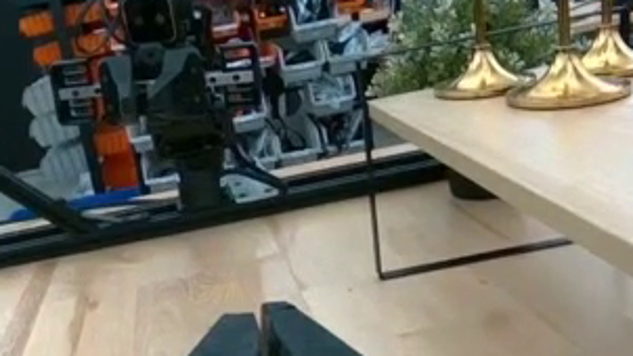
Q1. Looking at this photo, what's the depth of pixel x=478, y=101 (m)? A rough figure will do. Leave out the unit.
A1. 0.47

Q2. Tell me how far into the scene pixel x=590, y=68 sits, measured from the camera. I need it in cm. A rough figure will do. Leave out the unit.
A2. 49

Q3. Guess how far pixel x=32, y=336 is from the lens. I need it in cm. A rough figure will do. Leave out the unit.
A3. 53

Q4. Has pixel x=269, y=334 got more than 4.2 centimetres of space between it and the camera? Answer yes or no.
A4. Yes

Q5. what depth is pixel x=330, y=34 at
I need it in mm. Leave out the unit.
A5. 2644

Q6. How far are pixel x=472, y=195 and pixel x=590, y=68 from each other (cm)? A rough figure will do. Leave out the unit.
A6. 28

